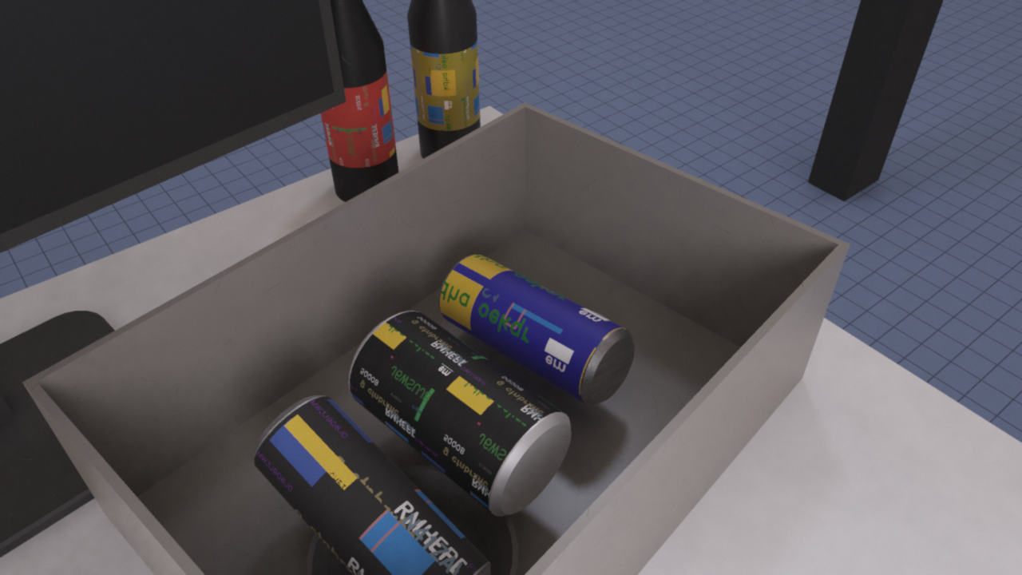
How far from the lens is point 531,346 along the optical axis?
0.499m

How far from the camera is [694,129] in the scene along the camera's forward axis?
1965 mm

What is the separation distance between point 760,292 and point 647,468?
21.5cm

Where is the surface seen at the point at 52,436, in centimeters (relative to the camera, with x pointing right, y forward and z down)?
(-29.4, 50.9, 9.6)

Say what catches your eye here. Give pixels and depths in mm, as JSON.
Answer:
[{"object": "can", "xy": [460, 411], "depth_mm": 419}]

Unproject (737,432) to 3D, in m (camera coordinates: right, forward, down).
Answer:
(0.136, 0.475, 0.087)

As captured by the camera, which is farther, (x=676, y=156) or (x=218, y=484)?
(x=676, y=156)

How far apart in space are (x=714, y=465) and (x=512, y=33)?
2.109m

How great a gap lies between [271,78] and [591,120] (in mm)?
1545

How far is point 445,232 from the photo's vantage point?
59.6 cm

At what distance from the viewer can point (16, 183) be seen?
1.451 ft

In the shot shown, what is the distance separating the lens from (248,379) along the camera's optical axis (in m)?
0.509

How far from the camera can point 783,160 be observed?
1861 millimetres

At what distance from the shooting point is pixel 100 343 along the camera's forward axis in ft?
1.367

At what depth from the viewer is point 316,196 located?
72.3cm

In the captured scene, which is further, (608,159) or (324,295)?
(608,159)

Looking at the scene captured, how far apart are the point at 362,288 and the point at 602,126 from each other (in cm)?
151.9

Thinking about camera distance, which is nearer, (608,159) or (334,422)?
(334,422)
